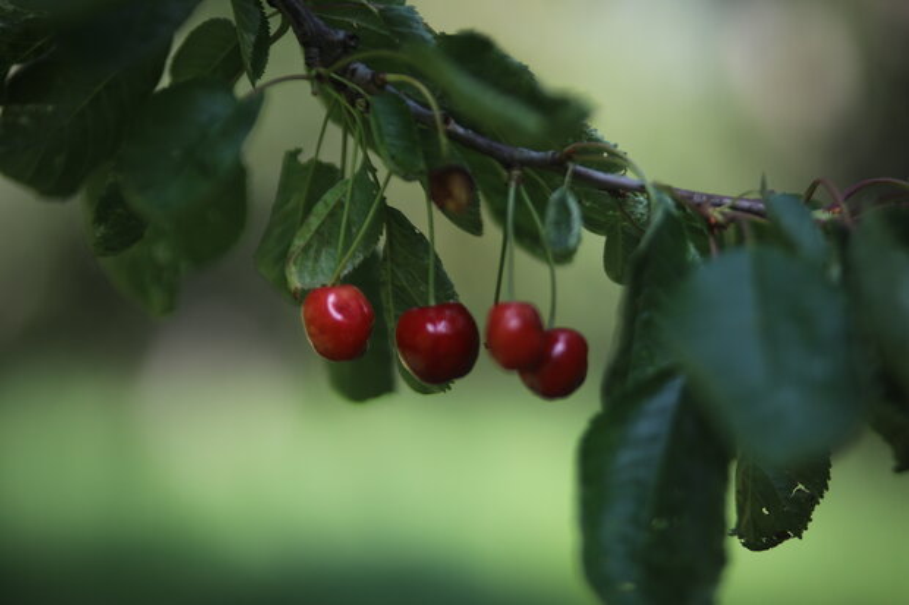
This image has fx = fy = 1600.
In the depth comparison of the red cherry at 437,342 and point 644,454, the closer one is point 644,454.
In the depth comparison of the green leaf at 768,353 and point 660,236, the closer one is the green leaf at 768,353.
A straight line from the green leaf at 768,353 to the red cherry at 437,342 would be 11.5 centimeters long.
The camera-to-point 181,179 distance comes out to 35.4 centimeters.
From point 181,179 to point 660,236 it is 10.7 centimeters.
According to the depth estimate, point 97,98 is 38.0 centimeters from the camera.
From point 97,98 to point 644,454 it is 15.6 centimeters.
